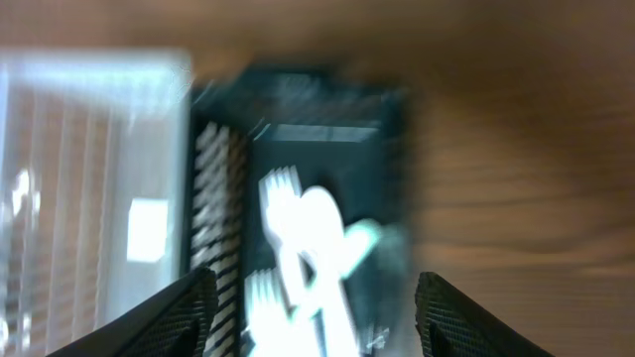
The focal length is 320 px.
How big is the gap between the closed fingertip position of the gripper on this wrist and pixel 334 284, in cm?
15.4

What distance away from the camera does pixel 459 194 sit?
0.787ft

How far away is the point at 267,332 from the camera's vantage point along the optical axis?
24.1 centimetres

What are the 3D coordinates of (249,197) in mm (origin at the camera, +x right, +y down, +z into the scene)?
(-51, 16, 253)

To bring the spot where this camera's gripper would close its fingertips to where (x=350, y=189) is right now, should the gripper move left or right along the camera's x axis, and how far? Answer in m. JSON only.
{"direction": "right", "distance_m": 0.028}

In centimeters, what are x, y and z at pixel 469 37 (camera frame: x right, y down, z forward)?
(11.7, -10.6, 24.1)

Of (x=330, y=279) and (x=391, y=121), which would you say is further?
(x=330, y=279)

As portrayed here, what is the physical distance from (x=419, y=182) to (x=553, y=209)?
96mm

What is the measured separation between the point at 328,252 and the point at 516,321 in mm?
145

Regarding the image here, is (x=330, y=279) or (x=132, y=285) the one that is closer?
(x=330, y=279)

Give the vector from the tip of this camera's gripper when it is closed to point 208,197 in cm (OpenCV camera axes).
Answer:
(-6.8, -2.1, 11.2)

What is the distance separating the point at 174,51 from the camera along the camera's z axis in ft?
0.901

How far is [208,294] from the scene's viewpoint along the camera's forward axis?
94mm

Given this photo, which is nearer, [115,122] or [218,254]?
[218,254]

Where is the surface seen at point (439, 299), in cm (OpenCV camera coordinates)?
(3.1, 3.0, 7.9)

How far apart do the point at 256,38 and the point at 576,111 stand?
0.817ft

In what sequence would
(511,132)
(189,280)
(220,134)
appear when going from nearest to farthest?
(189,280)
(220,134)
(511,132)

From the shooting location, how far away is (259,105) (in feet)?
0.666

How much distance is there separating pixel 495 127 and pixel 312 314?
0.194 metres

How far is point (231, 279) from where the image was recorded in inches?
9.51

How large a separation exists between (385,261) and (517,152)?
12.6cm

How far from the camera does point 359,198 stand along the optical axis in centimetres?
24.5

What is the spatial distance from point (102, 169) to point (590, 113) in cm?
39.0

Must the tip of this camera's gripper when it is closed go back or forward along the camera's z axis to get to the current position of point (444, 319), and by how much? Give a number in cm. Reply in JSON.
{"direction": "back", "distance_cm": 1.8}

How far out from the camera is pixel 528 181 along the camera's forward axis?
0.765 feet

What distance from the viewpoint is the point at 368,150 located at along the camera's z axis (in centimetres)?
24.4

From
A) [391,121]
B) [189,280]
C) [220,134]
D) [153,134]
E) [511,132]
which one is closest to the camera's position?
[189,280]
